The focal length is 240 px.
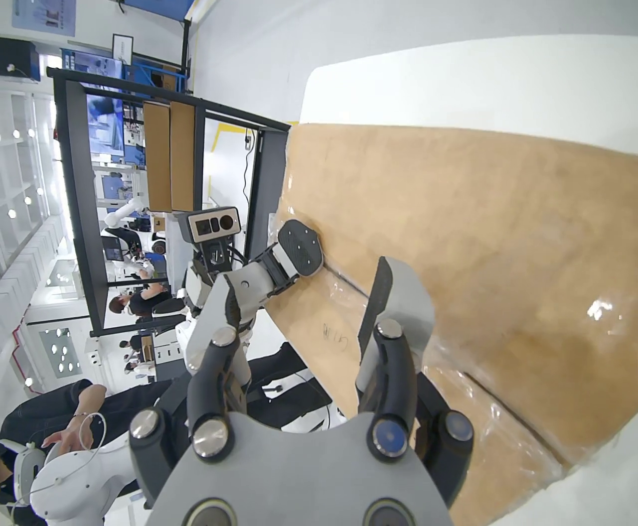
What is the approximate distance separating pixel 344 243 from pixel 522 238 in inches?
4.82

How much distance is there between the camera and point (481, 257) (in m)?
0.125

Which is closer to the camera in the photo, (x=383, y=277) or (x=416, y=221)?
(x=383, y=277)

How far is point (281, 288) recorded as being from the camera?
0.265 metres

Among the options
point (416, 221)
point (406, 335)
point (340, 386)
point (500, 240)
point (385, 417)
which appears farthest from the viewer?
point (340, 386)

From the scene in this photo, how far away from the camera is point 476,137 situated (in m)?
0.121

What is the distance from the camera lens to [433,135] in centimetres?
13.9

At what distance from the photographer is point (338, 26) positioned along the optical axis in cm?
115.7

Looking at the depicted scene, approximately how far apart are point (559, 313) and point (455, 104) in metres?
0.279

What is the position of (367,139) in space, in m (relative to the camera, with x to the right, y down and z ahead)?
(0.044, -0.094, 0.181)

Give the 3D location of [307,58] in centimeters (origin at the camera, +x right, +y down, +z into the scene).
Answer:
(-1.5, -121.5, 136.4)

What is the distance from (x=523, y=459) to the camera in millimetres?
113

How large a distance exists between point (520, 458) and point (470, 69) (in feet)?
1.172

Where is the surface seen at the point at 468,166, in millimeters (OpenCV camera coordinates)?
(86, -53, 126)

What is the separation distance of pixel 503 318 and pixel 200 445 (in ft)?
0.455

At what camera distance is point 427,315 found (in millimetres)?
80

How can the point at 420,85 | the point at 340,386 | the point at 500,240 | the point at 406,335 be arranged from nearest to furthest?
the point at 406,335 < the point at 500,240 < the point at 340,386 < the point at 420,85

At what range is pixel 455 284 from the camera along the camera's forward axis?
136 mm

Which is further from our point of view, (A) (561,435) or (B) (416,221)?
(B) (416,221)

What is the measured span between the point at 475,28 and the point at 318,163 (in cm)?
97.3

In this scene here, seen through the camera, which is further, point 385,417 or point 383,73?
point 383,73

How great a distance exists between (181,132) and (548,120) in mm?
792

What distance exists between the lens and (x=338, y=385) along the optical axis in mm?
233
